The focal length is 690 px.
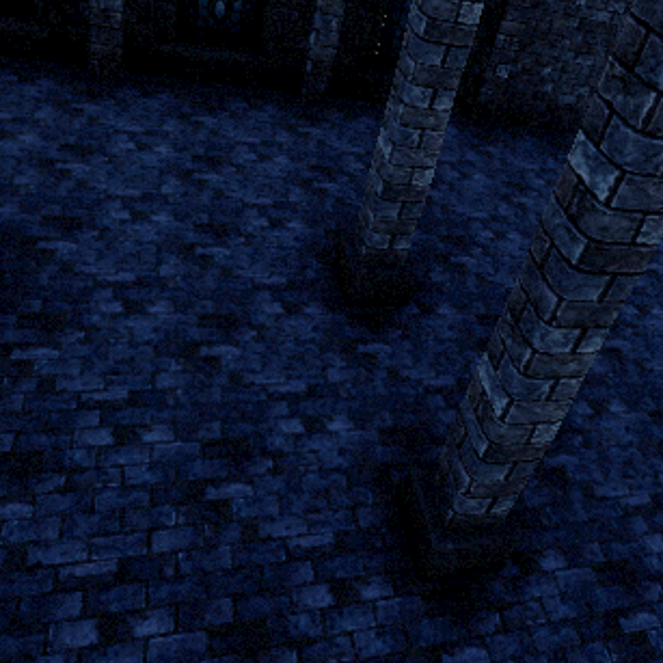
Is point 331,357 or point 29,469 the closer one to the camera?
point 29,469

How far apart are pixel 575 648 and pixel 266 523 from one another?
247 centimetres

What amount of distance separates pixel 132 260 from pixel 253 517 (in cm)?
319

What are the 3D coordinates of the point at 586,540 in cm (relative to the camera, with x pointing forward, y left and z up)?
(586, -219, -176)

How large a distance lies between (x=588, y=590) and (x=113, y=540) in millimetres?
3594

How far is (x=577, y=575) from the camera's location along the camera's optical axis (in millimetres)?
5621

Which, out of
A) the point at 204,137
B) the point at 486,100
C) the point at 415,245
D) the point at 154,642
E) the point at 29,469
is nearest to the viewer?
the point at 154,642

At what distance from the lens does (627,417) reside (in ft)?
22.9

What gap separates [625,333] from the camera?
7994 millimetres

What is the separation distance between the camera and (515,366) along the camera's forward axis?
4072 mm

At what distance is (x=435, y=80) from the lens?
5834mm

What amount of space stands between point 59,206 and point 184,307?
2031 mm

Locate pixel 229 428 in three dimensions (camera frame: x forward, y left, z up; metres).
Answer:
(6.14, 0.80, -0.78)

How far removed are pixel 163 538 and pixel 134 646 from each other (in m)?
0.73

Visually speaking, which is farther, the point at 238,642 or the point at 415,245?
the point at 415,245

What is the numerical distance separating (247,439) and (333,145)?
17.6 ft

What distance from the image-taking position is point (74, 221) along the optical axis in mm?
7752

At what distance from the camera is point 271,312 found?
23.8 feet

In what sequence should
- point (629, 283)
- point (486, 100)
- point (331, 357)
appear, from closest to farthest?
point (629, 283), point (331, 357), point (486, 100)

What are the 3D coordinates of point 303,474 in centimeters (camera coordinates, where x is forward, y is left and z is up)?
(593, 19, -113)

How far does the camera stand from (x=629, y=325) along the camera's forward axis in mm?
8129

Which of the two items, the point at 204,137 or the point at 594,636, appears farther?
the point at 204,137

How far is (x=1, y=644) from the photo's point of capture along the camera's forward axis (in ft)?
15.7
